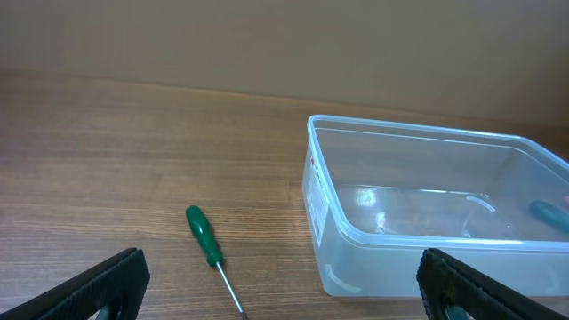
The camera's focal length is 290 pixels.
Query: whats the distance gripper tips -> the green screwdriver
Result: Looks like 21.1 cm.
Query: Where does the container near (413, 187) sit laterally compared with the fingertips?
Result: It comes to 17.8 cm to the right.
Query: how far ahead of the gripper tips is the container along its axis
Result: I'd say 27.4 cm.
